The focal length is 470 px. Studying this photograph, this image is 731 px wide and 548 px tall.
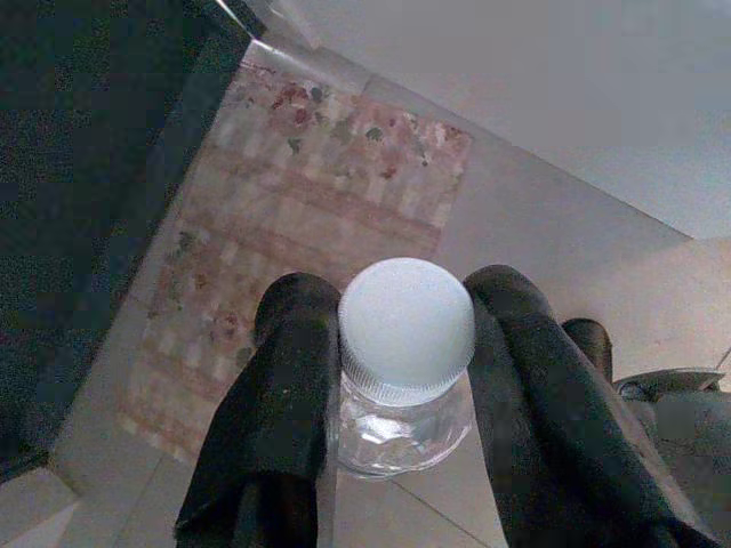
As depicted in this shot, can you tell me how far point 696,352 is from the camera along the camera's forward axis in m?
0.589

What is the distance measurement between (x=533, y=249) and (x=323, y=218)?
308mm

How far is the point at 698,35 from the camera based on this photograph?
12.03 inches

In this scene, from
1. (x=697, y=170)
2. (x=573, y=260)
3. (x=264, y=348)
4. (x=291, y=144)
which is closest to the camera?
(x=264, y=348)

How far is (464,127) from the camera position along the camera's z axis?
2.145 ft

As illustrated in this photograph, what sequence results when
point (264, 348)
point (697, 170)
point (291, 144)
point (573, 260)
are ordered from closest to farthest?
point (264, 348)
point (697, 170)
point (573, 260)
point (291, 144)

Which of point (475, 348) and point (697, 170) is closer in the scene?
point (475, 348)

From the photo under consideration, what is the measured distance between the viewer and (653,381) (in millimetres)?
335

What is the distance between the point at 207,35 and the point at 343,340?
71.2 cm

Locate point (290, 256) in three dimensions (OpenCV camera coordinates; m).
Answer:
(-0.126, -0.030, 0.717)

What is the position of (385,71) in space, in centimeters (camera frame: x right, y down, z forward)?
(1.9, -29.5, 66.1)

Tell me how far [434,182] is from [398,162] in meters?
0.062

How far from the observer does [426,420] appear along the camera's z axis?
0.117 meters

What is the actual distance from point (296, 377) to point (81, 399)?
36.30 inches

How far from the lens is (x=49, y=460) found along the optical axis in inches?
32.88

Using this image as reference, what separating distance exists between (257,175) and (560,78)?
464mm

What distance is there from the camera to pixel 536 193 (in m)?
0.631

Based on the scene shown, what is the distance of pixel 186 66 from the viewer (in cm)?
65.9

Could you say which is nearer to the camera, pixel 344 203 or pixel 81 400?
pixel 344 203

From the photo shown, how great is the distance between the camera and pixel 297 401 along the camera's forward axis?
0.061m

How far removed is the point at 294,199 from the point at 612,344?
498 mm

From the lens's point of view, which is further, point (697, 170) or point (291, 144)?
point (291, 144)

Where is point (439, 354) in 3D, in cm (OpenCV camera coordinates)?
(1.3, 1.5, 8.6)
